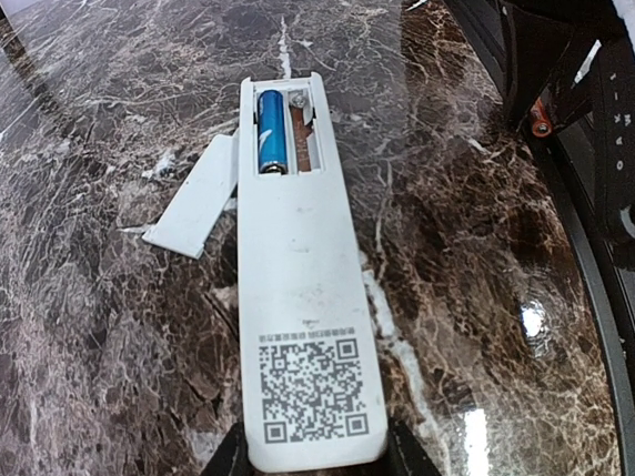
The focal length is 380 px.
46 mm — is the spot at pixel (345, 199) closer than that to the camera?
no

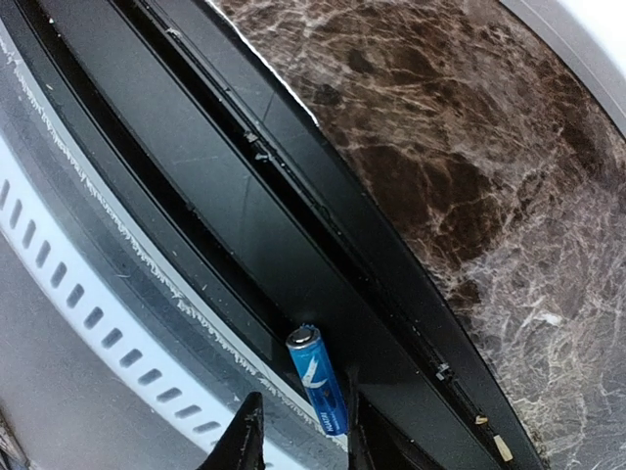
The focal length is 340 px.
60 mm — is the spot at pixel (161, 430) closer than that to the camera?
no

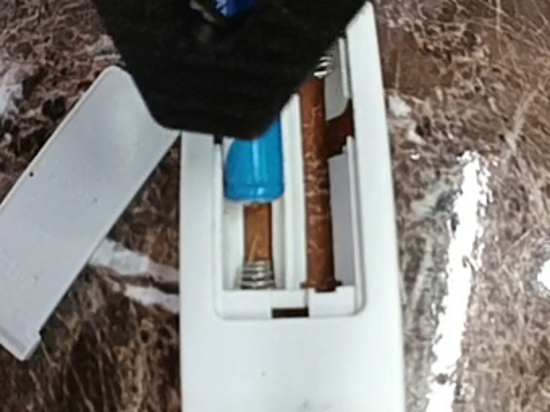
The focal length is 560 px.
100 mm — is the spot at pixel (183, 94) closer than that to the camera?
yes

